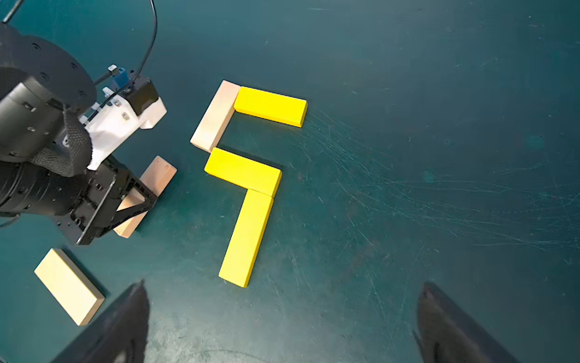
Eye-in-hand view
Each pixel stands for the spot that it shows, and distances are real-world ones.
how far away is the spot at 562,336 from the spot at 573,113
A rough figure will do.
Approx. 21 centimetres
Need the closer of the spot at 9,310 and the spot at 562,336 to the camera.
The spot at 562,336
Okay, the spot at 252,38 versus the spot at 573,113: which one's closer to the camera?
The spot at 573,113
